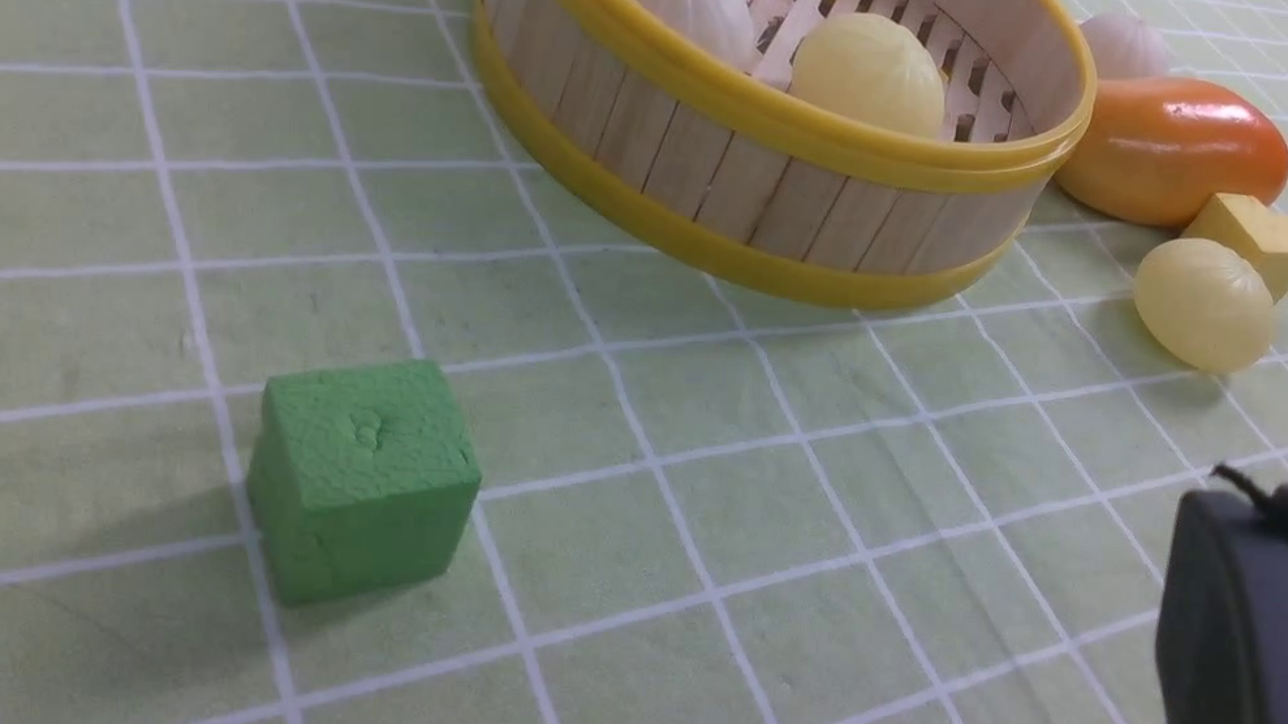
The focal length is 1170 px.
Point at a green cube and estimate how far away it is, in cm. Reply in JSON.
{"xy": [362, 465], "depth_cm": 23.1}
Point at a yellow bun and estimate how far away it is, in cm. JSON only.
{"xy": [1201, 292], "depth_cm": 41.8}
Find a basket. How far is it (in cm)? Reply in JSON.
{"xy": [831, 211], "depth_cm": 35.0}
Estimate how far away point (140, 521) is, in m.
0.240
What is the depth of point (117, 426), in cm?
25.2
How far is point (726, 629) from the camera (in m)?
0.278
